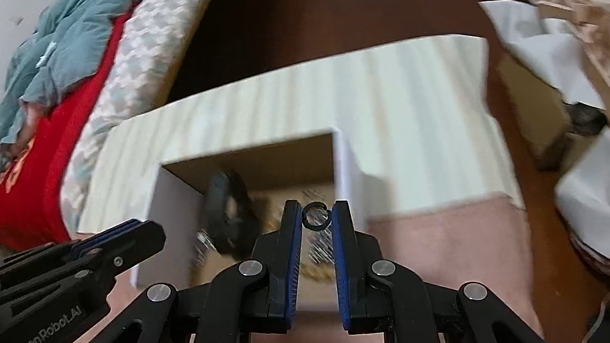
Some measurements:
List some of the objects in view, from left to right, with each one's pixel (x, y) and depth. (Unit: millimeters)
1. white cardboard box: [323, 158], 232 mm
2. striped cloth: [414, 116], 267 mm
3. brown cardboard box: [544, 120], 480 mm

